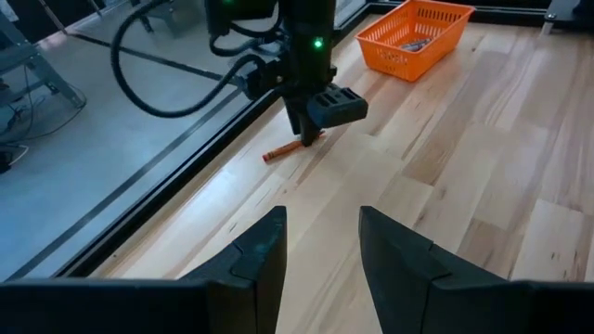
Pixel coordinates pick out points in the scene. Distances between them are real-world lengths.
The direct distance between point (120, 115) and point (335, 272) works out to nine feet.
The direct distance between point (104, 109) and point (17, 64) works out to two feet.
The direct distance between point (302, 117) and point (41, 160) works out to nine feet.
